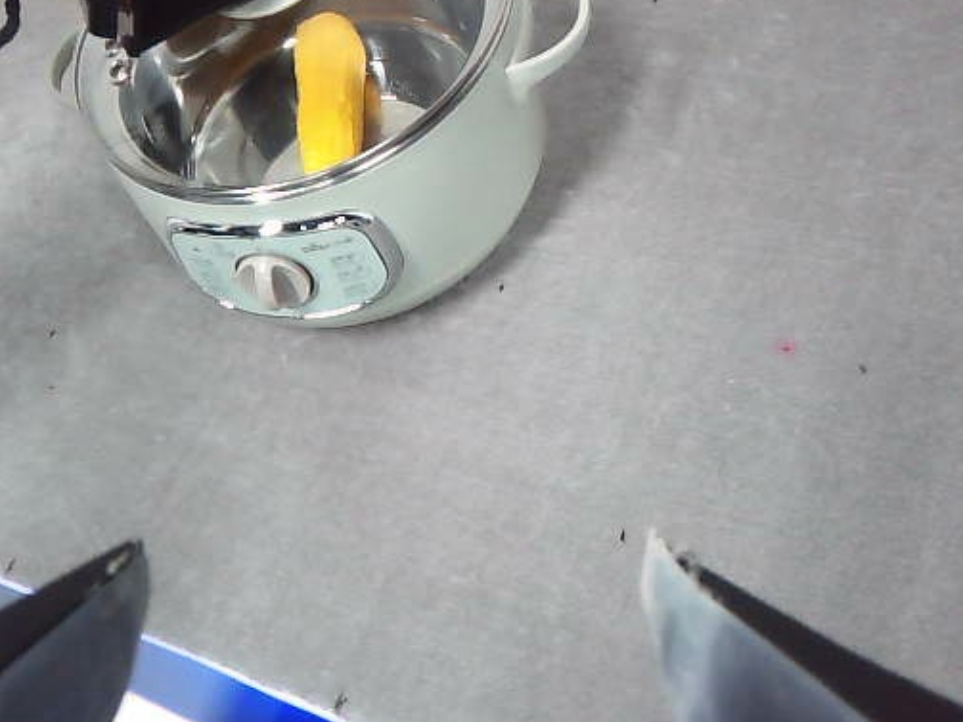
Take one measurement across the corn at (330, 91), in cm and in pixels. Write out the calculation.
Physical span ≈ 4.4 cm
Opposite edges: (297, 93), (368, 90)
Span in the image = sqrt((368 - 297)^2 + (93 - 90)^2) = 71 px
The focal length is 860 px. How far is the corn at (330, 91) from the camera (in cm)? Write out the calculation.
Depth = focal length * physical span / span in the image = 860 * 4.4 / 71 = 53.3 cm
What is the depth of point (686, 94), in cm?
54.0
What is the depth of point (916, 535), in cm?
40.0
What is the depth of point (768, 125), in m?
0.516
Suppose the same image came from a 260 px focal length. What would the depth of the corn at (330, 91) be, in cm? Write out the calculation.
Depth = focal length * physical span / span in the image = 260 * 4.4 / 71 = 16.1 cm
